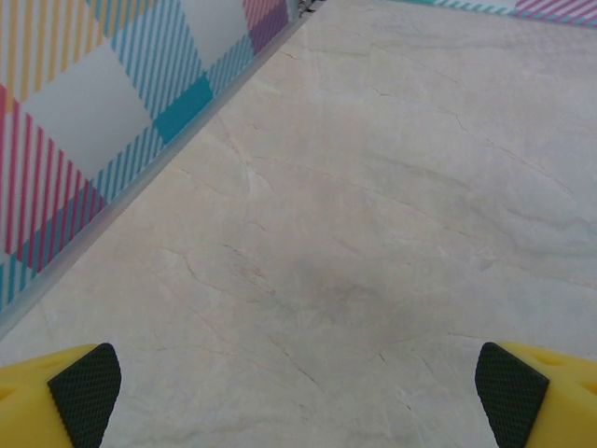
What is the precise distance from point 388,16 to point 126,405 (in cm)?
43.2

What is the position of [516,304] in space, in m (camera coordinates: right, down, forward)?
(0.130, 0.046, 0.211)

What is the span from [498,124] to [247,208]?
0.687 feet

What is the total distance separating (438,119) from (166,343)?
0.267 m

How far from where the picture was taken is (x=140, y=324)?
0.779ft

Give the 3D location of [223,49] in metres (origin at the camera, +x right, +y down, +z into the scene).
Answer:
(-0.080, -0.201, 0.416)

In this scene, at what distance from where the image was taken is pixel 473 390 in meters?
0.190

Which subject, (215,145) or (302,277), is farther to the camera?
(215,145)

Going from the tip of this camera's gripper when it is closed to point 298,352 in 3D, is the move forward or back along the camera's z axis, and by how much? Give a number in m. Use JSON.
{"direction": "forward", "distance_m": 0.121}

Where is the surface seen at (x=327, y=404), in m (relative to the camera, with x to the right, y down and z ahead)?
(0.019, 0.097, 0.197)

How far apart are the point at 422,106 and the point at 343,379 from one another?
232mm

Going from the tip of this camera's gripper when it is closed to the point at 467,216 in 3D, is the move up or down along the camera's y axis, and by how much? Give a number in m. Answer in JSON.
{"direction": "up", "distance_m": 0.041}

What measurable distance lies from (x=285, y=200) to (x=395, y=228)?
0.082m

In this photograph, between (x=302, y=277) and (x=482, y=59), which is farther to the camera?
(x=482, y=59)

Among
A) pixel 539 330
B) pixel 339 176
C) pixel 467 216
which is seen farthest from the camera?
pixel 339 176

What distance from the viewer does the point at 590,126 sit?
276 mm

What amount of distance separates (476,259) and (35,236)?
343mm

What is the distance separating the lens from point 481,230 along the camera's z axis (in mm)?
241

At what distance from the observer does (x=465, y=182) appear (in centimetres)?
26.3

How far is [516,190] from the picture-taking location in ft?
0.831

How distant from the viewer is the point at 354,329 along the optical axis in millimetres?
217

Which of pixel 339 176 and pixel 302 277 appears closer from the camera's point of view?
pixel 302 277

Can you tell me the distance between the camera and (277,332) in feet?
0.728

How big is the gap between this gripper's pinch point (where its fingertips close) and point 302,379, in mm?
124

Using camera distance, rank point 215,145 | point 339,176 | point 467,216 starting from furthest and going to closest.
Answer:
point 215,145 > point 339,176 > point 467,216

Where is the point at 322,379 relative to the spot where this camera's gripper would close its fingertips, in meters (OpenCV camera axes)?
(0.015, 0.051, 0.111)

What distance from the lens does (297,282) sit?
0.239 metres
